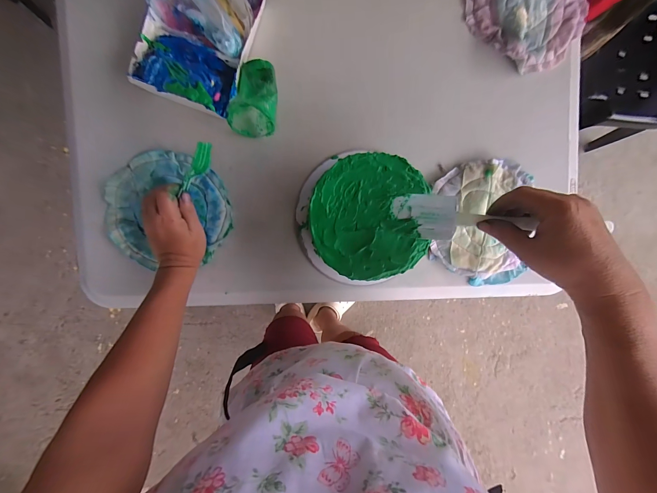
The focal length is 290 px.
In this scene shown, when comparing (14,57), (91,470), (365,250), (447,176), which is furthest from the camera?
(14,57)

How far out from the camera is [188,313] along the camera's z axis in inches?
43.47

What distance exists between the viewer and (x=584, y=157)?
1146 millimetres

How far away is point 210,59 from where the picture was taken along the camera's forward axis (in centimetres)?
38.2

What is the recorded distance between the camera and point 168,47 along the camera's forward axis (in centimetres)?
37.3

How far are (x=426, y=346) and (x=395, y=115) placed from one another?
101.7cm

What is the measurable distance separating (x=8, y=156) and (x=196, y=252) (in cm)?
125.7

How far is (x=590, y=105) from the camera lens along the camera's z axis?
0.770m

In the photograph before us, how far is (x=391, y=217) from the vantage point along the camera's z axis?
0.310 meters

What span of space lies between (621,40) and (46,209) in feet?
6.537

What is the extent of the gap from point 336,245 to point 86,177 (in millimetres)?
380

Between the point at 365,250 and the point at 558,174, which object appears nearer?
the point at 365,250

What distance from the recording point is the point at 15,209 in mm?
1105

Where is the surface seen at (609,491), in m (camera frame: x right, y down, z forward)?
(0.229, 0.200, 0.234)

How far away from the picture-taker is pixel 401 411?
0.790ft

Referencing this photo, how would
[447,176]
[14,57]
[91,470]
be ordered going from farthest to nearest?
[14,57], [447,176], [91,470]

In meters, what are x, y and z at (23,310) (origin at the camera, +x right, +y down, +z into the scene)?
(-1.228, 0.255, 1.152)

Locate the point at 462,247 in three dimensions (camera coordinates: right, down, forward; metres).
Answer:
(0.195, 0.002, 0.415)

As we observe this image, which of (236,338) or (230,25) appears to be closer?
(230,25)

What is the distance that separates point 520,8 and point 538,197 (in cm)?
32.7

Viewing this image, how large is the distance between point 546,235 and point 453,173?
0.194 m

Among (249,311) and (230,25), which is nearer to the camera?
(230,25)

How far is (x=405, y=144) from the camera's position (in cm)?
42.3
